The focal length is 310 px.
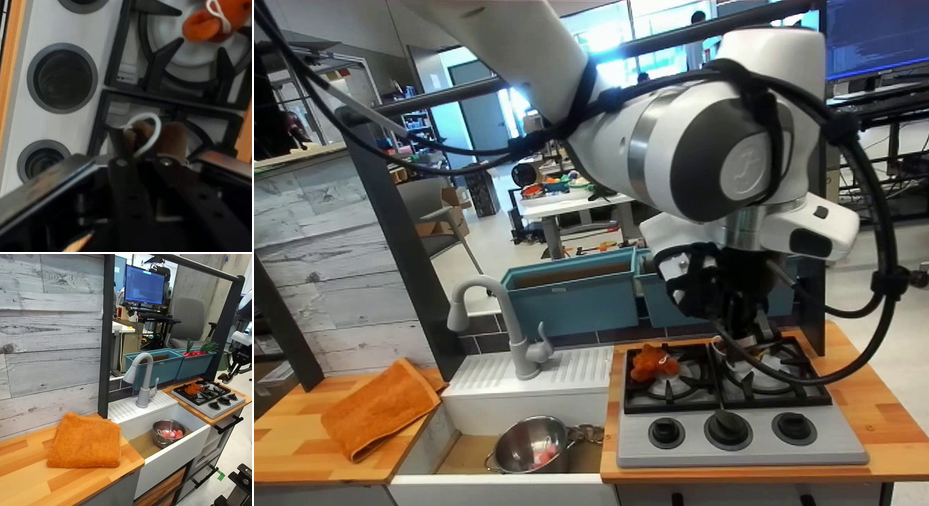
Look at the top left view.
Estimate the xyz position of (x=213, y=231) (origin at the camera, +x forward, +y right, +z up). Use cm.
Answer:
(8.4, 2.2, -2.7)

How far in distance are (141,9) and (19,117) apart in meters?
0.130

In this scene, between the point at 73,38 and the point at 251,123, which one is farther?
the point at 251,123

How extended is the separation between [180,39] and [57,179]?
0.175 metres

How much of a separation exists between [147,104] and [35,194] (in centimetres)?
17.5

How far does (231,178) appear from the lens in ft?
0.401

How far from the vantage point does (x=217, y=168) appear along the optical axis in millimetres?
128

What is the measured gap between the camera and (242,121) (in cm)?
29.6

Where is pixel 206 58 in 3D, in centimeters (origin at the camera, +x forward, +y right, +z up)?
(26.7, 6.6, 5.7)

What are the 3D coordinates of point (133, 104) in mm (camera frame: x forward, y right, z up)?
(263, 6, 19)

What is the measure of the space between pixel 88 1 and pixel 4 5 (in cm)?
9.7

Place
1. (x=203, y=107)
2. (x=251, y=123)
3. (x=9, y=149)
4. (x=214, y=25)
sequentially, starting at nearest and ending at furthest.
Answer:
1. (x=214, y=25)
2. (x=9, y=149)
3. (x=203, y=107)
4. (x=251, y=123)

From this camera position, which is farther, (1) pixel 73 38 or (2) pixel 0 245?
(1) pixel 73 38

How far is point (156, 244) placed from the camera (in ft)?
0.249

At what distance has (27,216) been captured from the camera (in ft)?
0.303

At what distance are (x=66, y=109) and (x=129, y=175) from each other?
0.151 meters

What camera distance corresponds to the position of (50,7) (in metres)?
0.229

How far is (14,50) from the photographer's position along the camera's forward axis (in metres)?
0.235

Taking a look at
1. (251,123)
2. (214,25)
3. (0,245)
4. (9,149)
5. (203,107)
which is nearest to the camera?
(0,245)

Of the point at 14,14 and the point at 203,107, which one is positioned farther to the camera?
the point at 203,107

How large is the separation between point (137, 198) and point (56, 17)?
0.182m

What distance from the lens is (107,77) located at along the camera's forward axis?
9.96 inches

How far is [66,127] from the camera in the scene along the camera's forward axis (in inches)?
10.16
